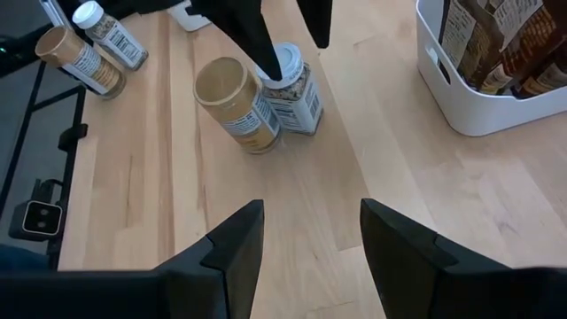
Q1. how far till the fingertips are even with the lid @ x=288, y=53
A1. 186 mm

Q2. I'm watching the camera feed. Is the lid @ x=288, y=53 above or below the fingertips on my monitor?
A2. above

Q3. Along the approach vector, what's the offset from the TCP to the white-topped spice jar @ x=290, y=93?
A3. 184 mm

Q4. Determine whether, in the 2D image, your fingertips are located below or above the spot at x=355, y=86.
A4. below

